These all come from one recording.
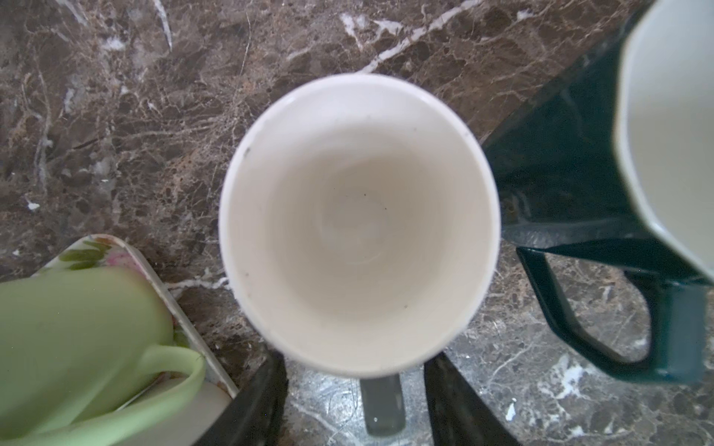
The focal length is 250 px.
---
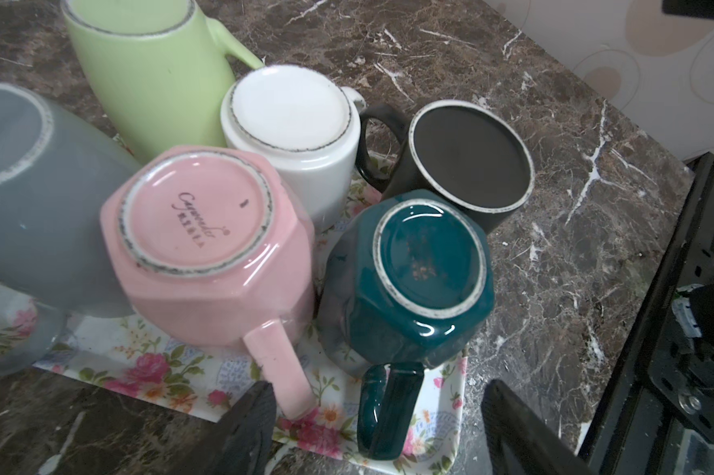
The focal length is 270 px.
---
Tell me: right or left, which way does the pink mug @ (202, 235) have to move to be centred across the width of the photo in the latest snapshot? Right
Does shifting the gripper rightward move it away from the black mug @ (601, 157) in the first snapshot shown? No
